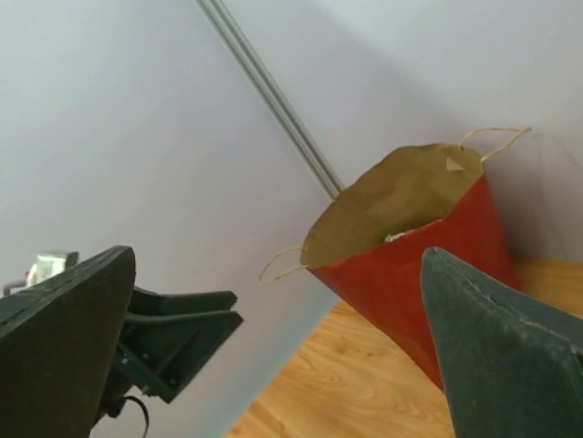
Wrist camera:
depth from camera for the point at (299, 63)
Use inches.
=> 34.3 in
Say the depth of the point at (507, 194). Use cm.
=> 74.2 cm
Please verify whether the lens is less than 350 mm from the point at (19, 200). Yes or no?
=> No
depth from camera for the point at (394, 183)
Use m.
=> 0.808 m
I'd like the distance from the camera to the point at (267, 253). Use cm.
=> 99.9 cm
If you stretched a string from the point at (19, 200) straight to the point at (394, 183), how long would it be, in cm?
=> 60.3 cm
